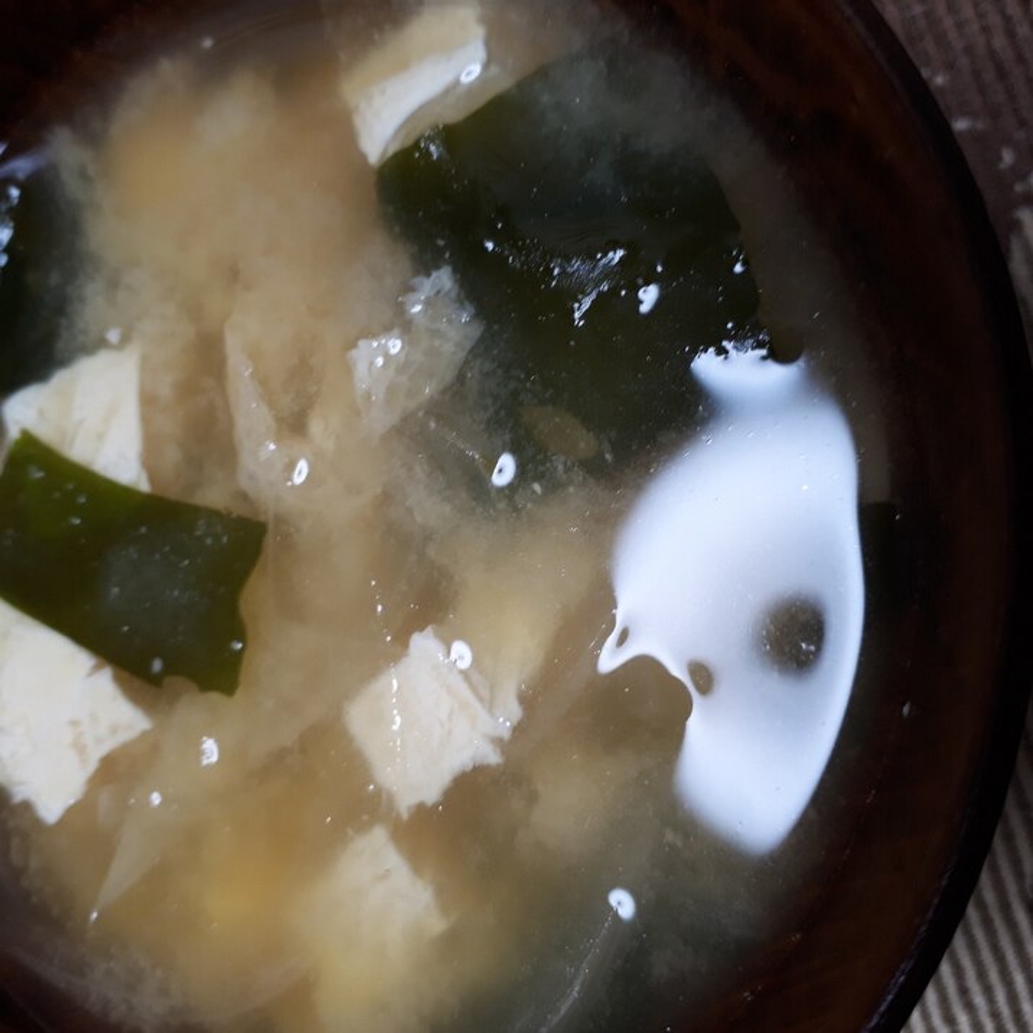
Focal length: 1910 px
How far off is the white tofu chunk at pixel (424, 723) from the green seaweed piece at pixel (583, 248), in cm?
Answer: about 3.9 centimetres
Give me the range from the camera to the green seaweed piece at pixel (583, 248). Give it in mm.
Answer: about 148 millimetres
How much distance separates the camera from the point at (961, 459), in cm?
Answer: about 13.9 centimetres
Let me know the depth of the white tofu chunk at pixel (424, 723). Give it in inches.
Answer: about 5.9 inches
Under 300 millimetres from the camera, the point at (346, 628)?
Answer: yes
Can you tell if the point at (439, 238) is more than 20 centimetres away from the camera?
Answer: no
